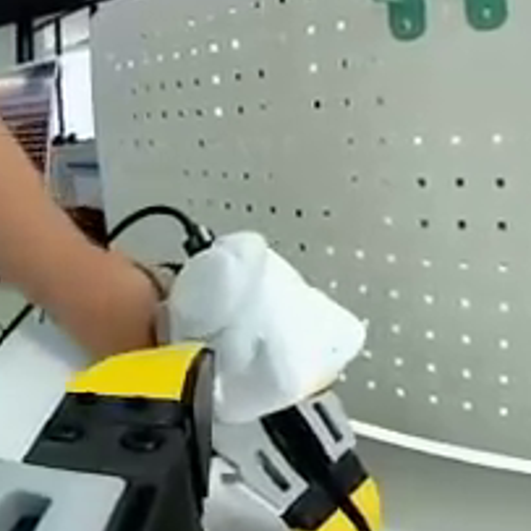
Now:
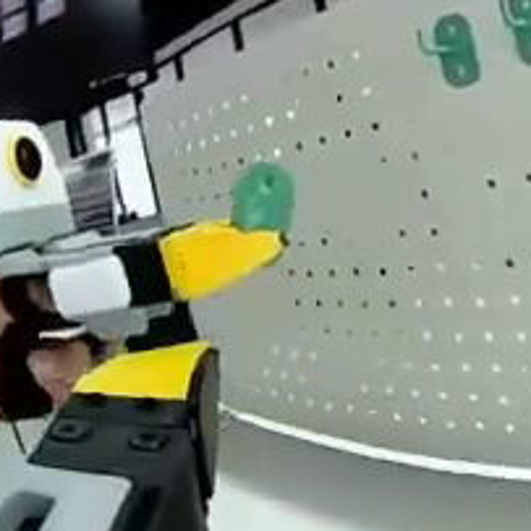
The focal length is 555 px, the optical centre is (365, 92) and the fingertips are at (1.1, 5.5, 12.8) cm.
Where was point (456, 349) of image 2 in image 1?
[358, 301]
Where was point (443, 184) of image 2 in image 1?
[371, 134]
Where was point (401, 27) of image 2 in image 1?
out of view
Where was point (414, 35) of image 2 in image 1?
out of view
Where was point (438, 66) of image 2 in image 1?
[385, 15]
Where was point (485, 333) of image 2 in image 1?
[391, 291]
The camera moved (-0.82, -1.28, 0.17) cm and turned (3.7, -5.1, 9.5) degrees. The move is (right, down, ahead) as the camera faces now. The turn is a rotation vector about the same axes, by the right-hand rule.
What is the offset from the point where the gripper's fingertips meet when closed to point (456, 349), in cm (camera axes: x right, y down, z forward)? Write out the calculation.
In image 1: (358, 301)
Lens distortion: too large to triangulate
Depth by eye ≈ 35.5 cm
Right of the camera ≈ 6.3 cm
Down from the camera ≈ 18.0 cm
From the fingertips = (right, down, depth) - fingertips = (6.3, 18.0, 35.5) - (1.1, 5.5, 12.8) = (5.2, 12.5, 22.7) cm
Between the fingers? no
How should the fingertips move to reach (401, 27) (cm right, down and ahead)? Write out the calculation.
In image 1: out of view, so can't triangulate
Depth by eye ≈ 36.1 cm
Right of the camera = (x - centre x) * depth / focal length = (401 - 365) * 36.1 / 555 = 2.3 cm
Down from the camera = (y - centre y) * depth / focal length = (27 - 92) * 36.1 / 555 = -4.2 cm
From the fingertips = (right, down, depth) - fingertips = (2.3, -4.2, 36.1) - (1.1, 5.5, 12.8) = (1.2, -9.7, 23.3) cm
Between the fingers? no
